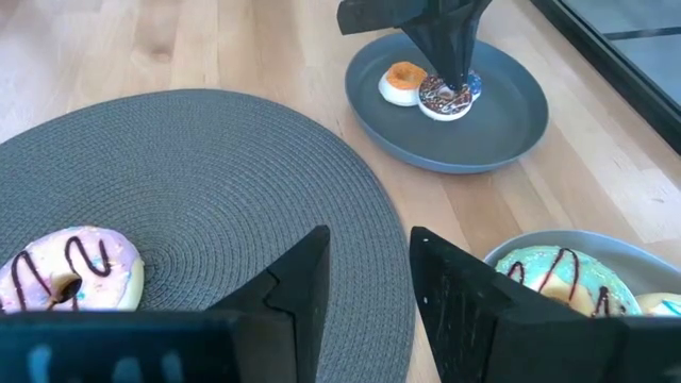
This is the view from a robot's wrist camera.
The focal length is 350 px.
Quick one, camera's view: which side of the sprinkled donut at [443, 104] is closer to the gripper, left or right?
=> Left.
Ignoring the half of the frame that the part of the grey plate at [474, 144] is missing from, which half remains to look at, left or right?
=> Right.
